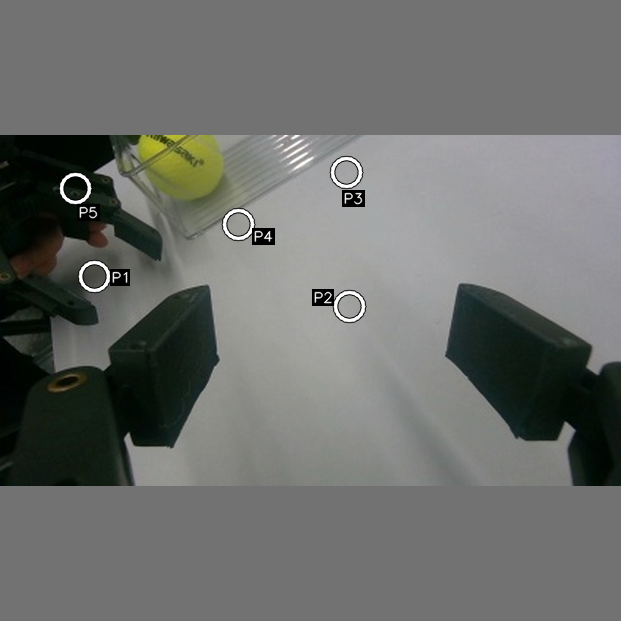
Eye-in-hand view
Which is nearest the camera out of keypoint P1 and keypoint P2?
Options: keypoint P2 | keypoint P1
keypoint P2
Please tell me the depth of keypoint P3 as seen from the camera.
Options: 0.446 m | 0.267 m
0.267 m
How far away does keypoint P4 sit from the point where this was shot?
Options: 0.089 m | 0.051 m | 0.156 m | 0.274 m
0.274 m
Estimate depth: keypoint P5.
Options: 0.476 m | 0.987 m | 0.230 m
0.230 m
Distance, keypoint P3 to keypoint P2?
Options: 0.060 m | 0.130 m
0.130 m
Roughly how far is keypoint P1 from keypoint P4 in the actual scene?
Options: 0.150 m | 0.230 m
0.150 m
